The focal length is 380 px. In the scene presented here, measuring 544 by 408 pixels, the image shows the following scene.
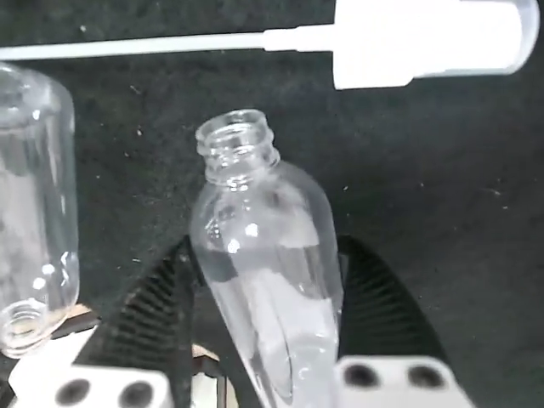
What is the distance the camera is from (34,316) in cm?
14.4

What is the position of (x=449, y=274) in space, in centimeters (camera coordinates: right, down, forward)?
(6.6, 2.8, 14.1)

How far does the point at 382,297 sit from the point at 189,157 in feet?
0.236

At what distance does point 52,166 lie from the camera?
11.9cm

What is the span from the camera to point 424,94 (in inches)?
4.25

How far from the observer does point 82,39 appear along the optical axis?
108 mm

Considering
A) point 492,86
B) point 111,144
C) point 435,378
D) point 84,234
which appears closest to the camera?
point 435,378

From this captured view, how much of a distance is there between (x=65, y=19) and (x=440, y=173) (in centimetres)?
11.7

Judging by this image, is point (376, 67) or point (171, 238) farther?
point (171, 238)

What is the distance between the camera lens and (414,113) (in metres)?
0.111

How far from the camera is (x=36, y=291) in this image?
141 mm

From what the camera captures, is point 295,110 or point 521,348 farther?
point 521,348

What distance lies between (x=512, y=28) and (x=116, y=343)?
0.370ft

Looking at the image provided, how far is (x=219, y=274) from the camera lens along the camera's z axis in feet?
0.397

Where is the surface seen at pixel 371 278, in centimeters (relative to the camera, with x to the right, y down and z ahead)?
(2.9, 2.2, 10.7)

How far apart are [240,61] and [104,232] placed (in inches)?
3.25

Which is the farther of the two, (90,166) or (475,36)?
(90,166)

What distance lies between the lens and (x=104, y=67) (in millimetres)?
112

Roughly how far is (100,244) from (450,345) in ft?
0.484

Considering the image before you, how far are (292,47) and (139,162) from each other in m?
0.064

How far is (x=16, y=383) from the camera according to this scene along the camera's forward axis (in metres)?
0.188

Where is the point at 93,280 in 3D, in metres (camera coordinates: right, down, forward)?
(-0.071, 0.033, 0.159)

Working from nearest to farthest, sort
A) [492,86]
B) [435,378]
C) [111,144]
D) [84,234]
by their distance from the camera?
1. [435,378]
2. [492,86]
3. [111,144]
4. [84,234]
